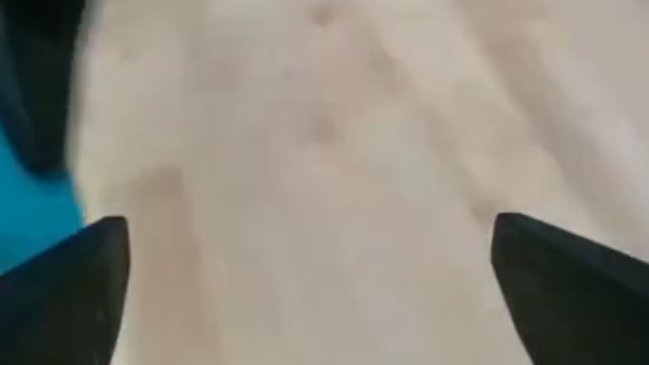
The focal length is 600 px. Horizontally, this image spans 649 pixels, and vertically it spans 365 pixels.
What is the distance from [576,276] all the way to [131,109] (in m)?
0.316

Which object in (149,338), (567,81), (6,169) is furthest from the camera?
(567,81)

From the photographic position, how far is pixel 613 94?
322 mm

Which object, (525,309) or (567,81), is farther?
(567,81)

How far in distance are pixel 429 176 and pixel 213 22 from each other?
0.174m

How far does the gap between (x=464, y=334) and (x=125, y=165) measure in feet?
0.667

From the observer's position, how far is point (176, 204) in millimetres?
325

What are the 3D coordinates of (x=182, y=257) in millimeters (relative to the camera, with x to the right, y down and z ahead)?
(-75, 39, 311)

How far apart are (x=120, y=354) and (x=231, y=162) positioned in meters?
0.116

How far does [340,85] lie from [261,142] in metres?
0.057

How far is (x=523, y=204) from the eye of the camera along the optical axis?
0.992ft

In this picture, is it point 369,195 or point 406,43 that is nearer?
point 369,195

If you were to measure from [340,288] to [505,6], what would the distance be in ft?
0.632

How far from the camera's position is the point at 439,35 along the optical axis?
0.351 m

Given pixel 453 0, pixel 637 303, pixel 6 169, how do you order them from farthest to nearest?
pixel 453 0 → pixel 6 169 → pixel 637 303

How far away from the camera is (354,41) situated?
1.173 feet

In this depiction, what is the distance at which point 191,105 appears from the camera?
13.86 inches

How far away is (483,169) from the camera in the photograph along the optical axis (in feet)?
1.024

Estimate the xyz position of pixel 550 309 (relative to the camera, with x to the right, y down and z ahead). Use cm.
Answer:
(3.3, 1.9, 9.5)

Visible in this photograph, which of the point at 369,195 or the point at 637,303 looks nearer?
the point at 637,303

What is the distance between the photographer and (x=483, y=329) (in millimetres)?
280

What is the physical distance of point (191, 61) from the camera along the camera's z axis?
0.367 metres

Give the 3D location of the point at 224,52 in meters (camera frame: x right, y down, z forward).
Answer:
(-0.063, -0.082, 0.366)
